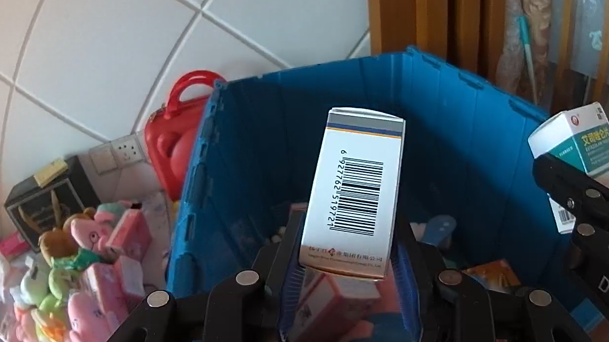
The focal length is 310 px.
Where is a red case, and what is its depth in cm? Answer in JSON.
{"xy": [170, 131], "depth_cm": 56.5}
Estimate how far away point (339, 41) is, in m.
0.83
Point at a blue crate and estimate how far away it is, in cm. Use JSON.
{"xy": [468, 160], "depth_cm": 46.0}
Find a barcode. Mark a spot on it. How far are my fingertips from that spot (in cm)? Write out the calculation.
Where the fingertips would meet: pixel (348, 219), depth ~ 13.1 cm
Barcode: pixel (361, 176), depth ~ 10.4 cm
Ahead = object depth - fingertip depth = 10.4 - 13.1 = -2.7 cm
Right of the fingertips ~ 0.5 cm
Down from the fingertips ~ -2.2 cm
Straight-line distance = sqrt(ahead**2 + right**2 + down**2) = sqrt((-2.7)**2 + 0.5**2 + (-2.2)**2) = 3.5 cm
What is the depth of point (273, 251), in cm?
9.1
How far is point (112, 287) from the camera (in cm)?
33.5
